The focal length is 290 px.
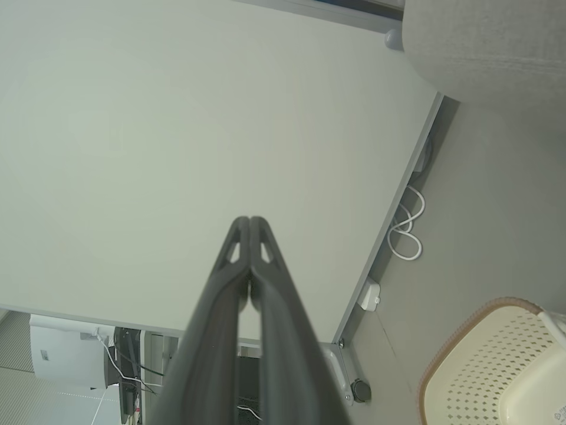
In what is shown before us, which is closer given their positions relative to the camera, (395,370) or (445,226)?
(445,226)

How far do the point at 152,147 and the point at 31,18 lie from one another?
0.355 metres

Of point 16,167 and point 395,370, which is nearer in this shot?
point 16,167

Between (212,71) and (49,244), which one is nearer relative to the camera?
(212,71)

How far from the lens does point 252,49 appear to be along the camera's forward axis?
612mm

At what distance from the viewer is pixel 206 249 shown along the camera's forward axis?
0.828 m

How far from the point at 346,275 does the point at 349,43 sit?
63.5 centimetres

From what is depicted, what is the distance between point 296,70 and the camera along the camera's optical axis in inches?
25.30

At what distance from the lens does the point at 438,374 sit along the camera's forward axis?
1.615 feet

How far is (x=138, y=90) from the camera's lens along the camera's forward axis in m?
0.616

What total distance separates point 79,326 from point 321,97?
105.3cm

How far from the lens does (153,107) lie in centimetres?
63.7

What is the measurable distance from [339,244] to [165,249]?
0.510 m

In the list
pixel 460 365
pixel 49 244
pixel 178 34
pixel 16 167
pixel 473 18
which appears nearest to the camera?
pixel 473 18

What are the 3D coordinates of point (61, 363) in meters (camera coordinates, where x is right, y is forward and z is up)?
(-0.807, 0.955, -0.554)

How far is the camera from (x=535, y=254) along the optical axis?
51.8 centimetres

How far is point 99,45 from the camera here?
0.565 meters

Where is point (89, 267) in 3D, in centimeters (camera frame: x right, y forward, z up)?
(-58.4, 81.2, -16.8)

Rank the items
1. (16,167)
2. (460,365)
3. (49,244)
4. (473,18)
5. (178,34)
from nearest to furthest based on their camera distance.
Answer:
1. (473,18)
2. (460,365)
3. (178,34)
4. (16,167)
5. (49,244)

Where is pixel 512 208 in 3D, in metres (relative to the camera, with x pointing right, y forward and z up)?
(0.428, 0.571, 0.007)

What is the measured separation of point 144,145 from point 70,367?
35.69 inches

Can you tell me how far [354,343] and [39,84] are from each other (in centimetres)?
120.7

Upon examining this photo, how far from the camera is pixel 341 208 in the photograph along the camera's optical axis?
0.814 meters
